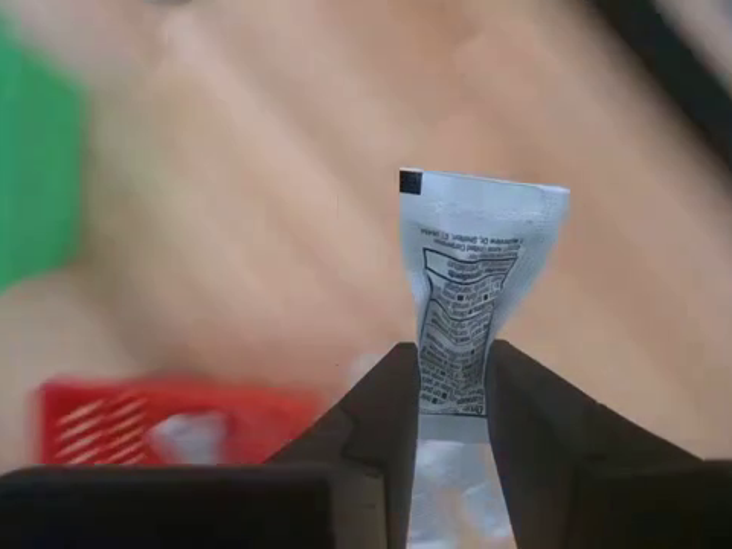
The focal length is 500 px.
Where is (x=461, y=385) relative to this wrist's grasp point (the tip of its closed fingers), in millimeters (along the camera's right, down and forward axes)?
(2, 6, 3)

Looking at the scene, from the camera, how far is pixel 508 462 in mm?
87

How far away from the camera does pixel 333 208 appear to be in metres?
0.237

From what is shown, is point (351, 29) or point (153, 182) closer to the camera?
point (351, 29)

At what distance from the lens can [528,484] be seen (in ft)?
0.251

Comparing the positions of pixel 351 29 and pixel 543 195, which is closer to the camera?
pixel 543 195

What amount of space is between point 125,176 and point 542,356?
0.221m

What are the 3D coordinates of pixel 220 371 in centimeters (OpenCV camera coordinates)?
(-7.2, 4.8, 25.4)

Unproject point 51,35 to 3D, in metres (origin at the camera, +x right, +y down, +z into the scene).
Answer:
(-0.155, -0.118, 0.258)

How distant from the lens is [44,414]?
0.209 meters

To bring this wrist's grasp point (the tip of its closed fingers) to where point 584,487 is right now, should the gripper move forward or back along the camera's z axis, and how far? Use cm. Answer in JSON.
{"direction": "back", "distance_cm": 4.9}

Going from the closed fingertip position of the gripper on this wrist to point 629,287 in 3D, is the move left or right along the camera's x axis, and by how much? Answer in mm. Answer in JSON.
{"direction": "right", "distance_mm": 99}

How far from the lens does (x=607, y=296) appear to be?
0.216m

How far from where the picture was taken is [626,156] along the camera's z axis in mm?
211

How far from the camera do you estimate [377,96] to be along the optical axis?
0.230 meters

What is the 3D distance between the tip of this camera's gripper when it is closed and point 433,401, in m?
0.012

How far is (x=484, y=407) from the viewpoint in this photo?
0.113 metres

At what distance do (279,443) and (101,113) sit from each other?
186 mm

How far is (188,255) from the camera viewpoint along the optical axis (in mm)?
253

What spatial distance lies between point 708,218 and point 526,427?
0.187 metres

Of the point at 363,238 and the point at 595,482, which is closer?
the point at 595,482

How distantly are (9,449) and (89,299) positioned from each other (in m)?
0.095

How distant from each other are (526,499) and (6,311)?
29.0 cm

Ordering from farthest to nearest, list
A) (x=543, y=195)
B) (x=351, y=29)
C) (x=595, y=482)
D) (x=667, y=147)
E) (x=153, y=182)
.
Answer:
(x=153, y=182) → (x=351, y=29) → (x=667, y=147) → (x=543, y=195) → (x=595, y=482)

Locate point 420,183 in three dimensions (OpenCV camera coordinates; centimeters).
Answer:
(1.1, -1.8, 10.0)

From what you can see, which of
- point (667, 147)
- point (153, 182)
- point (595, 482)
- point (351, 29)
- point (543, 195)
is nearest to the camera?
point (595, 482)

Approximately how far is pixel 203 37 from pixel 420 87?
0.353ft
